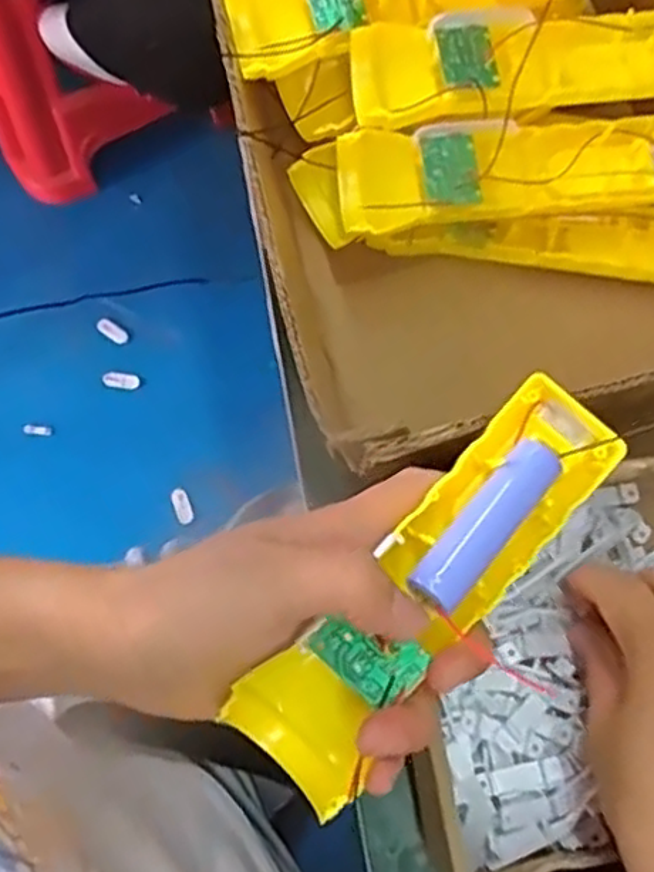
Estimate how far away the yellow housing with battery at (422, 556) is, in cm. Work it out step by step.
Endpoints: (603, 423), (275, 766)
Physical size ≈ 16.1 cm
Size in pixels = √((603 - 275)² + (766 - 423)²) = 475 px
Focal length ≈ 830 px
Distance from the camera = focal length × physical size / size in pixels = 830 × 16.1 / 475 = 28.1 cm
